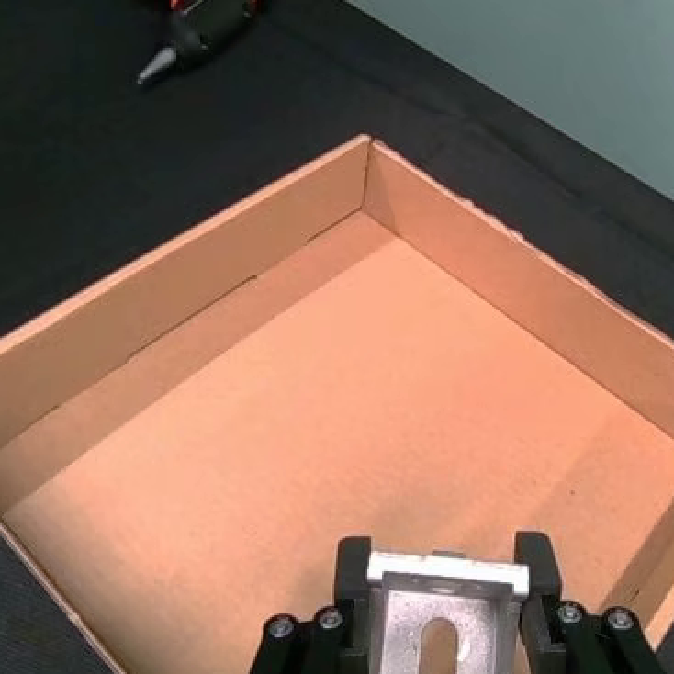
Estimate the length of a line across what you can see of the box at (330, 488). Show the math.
True size ≈ 21.2 cm
Edges: (84, 632), (631, 314)
Size in the image = √((631 − 84)² + (632 − 314)²) = 633 px
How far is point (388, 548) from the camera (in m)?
0.239
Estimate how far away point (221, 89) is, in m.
0.387
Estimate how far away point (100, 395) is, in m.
0.259
